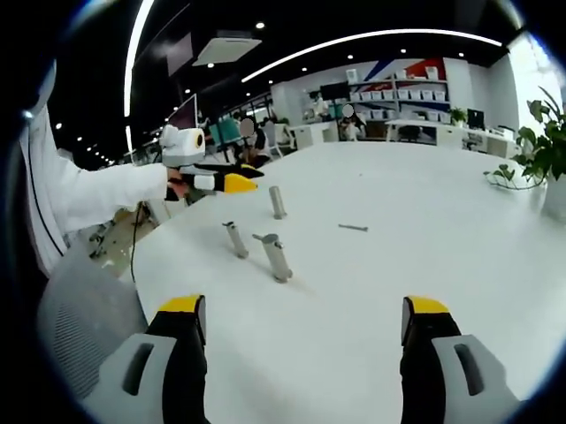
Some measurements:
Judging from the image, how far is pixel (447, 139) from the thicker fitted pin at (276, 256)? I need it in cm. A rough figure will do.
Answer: 294 centimetres
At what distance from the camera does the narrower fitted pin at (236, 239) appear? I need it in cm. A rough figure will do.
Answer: 27 centimetres
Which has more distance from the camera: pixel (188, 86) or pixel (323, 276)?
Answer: pixel (188, 86)
